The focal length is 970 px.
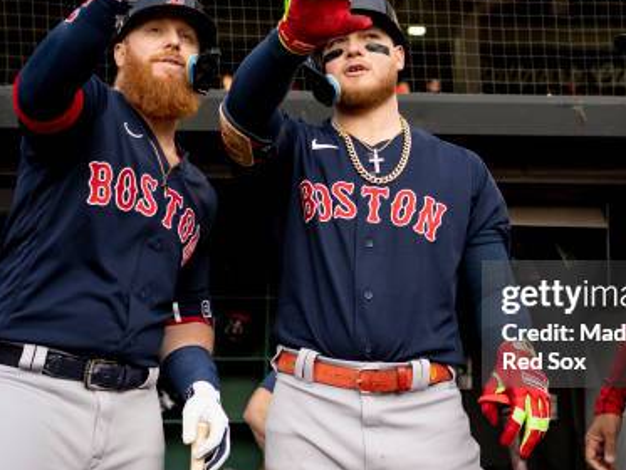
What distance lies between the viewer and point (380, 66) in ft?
9.05

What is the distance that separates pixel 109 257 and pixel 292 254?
0.49 meters

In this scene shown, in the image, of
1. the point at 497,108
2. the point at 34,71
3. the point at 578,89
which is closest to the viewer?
the point at 34,71

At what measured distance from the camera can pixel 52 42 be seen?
2370 millimetres

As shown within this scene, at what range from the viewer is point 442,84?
7.76m

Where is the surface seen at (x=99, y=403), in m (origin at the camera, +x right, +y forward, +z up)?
(-0.55, 2.55, -0.43)

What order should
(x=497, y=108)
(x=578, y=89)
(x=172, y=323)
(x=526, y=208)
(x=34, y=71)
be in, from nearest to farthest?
(x=34, y=71) → (x=172, y=323) → (x=497, y=108) → (x=526, y=208) → (x=578, y=89)

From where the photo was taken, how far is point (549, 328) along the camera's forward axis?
503cm

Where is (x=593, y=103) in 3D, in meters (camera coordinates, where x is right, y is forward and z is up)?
(1.64, 5.54, 0.77)

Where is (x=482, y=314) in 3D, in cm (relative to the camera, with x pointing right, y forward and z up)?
(48, 274, -23)

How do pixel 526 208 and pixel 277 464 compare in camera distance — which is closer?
pixel 277 464

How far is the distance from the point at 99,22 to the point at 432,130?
3.42m

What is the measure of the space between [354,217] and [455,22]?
218 inches

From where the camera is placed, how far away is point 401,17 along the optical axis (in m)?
7.83

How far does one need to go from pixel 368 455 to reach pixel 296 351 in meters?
0.34

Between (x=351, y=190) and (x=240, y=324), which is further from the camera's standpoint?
(x=240, y=324)

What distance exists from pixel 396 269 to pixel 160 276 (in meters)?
0.65

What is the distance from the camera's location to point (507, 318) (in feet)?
8.82

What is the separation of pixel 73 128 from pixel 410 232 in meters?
0.94

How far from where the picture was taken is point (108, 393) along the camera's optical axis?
101 inches

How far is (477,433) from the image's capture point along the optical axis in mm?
7018

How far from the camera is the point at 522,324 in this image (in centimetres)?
269
